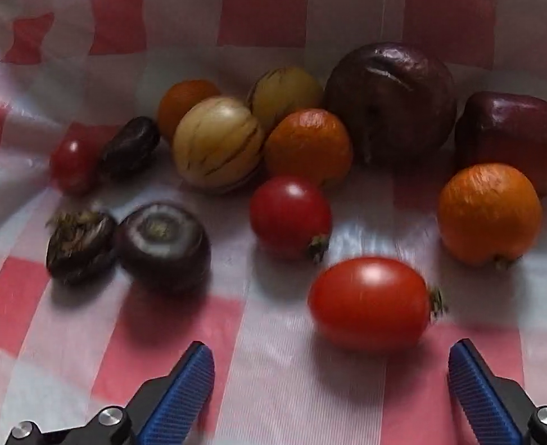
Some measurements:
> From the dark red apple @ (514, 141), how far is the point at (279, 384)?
About 0.143 m
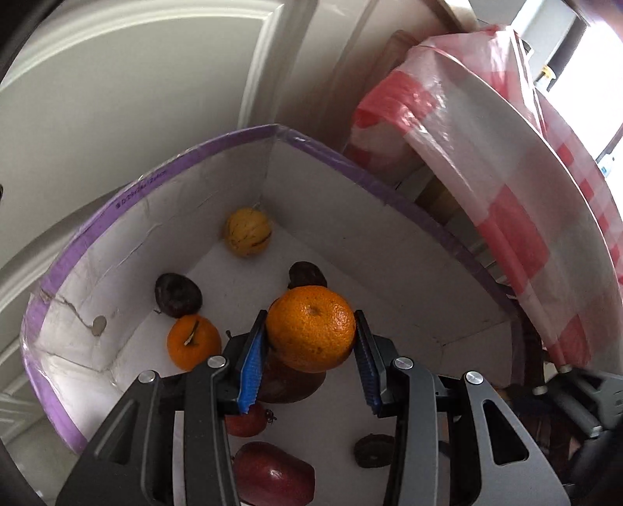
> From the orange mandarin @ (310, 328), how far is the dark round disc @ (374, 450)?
About 0.163 m
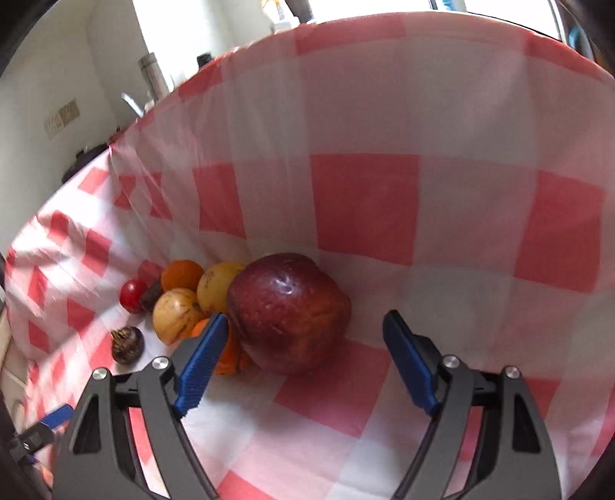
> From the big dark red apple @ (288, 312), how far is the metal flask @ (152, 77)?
About 0.602 m
